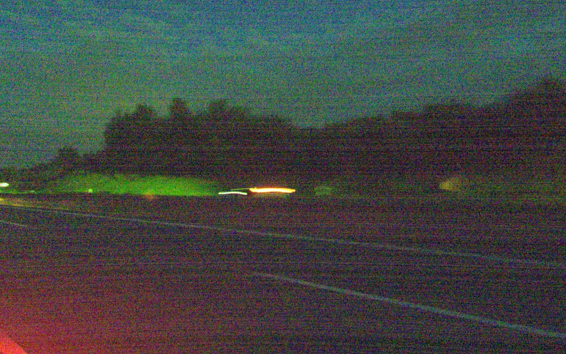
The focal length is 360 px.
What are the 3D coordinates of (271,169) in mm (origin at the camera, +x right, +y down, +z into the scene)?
(-1559, -994, 47149)

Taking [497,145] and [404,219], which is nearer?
[404,219]

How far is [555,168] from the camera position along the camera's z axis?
27530mm

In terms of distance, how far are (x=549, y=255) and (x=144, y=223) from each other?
41.4 feet

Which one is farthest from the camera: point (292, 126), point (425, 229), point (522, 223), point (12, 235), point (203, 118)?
point (203, 118)

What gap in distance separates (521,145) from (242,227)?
25.4 metres

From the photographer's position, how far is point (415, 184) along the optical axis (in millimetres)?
32174

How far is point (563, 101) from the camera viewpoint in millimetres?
26081

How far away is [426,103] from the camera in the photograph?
7047 centimetres

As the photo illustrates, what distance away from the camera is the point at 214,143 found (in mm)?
53126

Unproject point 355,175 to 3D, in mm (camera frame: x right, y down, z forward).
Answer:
(7296, -116, 37149)

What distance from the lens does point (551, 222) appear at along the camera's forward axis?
766cm

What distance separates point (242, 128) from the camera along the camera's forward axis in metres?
47.4

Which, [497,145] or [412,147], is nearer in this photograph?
[497,145]

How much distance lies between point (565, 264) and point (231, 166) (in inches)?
1841

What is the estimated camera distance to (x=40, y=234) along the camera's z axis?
35.9 ft

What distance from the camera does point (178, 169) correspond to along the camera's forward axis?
54.9 metres

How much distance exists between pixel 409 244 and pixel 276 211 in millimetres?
4823

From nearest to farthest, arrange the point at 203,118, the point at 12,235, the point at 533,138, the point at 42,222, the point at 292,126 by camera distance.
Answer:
the point at 12,235 < the point at 42,222 < the point at 533,138 < the point at 292,126 < the point at 203,118

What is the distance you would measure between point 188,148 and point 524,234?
4666cm

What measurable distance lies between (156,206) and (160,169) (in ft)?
148

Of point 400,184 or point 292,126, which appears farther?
point 292,126

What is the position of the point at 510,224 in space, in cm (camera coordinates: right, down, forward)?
(486, 100, 804)
